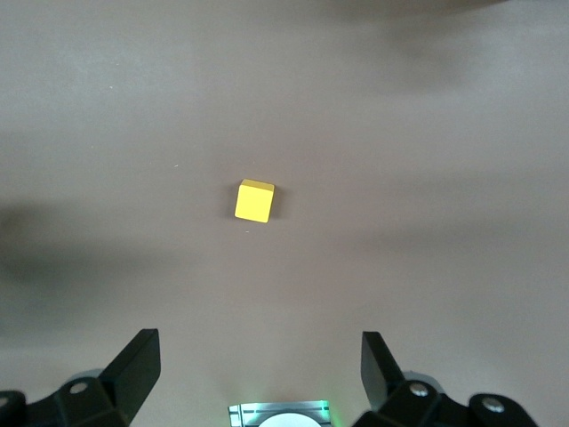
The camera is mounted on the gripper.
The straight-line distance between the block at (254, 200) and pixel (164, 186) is 155 millimeters.
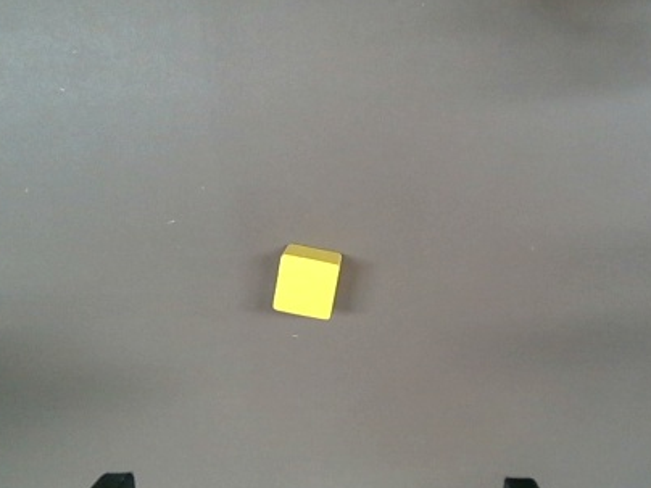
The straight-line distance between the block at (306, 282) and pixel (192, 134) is 164 millimeters.
